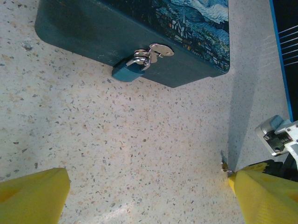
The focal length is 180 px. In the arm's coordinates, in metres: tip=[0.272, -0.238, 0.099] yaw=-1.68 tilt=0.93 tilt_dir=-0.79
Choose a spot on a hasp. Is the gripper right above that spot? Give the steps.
Hasp: at (161, 49)
Where the gripper would land: (88, 165)
Gap right in the image ≈ 0.026 m
Gap up in the image ≈ 0.091 m
Image right, in the arm's axes = (cos(yaw), sin(yaw)) = (cos(-1.68), sin(-1.68)) = (-0.109, -0.994)
Image up, in the arm's axes = (-sin(yaw), cos(yaw)) = (0.994, -0.109)
Move = gap right × image right + gap up × image up = 0.026 × (-0.109, -0.994) + 0.091 × (0.994, -0.109) = (0.088, -0.036) m
Target = tip + move = (0.272, -0.238) + (0.088, -0.036) = (0.360, -0.274) m
Distance to move = √(0.088² + (-0.036)²) = 0.095 m
Lined up (within 0.02 m)? 0.095 ≥ 0.02, so no
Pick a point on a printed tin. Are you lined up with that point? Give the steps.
Printed tin: at (84, 28)
Where the gripper would land: (88, 165)
Gap right in the image ≈ -0.028 m
Gap up in the image ≈ 0.098 m
Image right, in the arm's axes = (cos(yaw), sin(yaw)) = (cos(-1.68), sin(-1.68)) = (-0.109, -0.994)
Image up, in the arm's axes = (-sin(yaw), cos(yaw)) = (0.994, -0.109)
Move = gap right × image right + gap up × image up = -0.028 × (-0.109, -0.994) + 0.098 × (0.994, -0.109) = (0.100, 0.017) m
Target = tip + move = (0.272, -0.238) + (0.100, 0.017) = (0.372, -0.221) m
Distance to move = √(0.100² + 0.017²) = 0.101 m
Lined up (within 0.02 m)? 0.101 ≥ 0.02, so no
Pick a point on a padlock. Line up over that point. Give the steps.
Padlock: at (127, 71)
Where the gripper would land: (88, 165)
Gap right in the image ≈ 0.022 m
Gap up in the image ≈ 0.086 m
Image right, in the arm's axes = (cos(yaw), sin(yaw)) = (cos(-1.68), sin(-1.68)) = (-0.109, -0.994)
Image up, in the arm's axes = (-sin(yaw), cos(yaw)) = (0.994, -0.109)
Move = gap right × image right + gap up × image up = 0.022 × (-0.109, -0.994) + 0.086 × (0.994, -0.109) = (0.083, -0.031) m
Target = tip + move = (0.272, -0.238) + (0.083, -0.031) = (0.355, -0.269) m
Distance to move = √(0.083² + (-0.031)²) = 0.089 m
Lined up to begin with (within 0.02 m)? 0.089 ≥ 0.02, so no
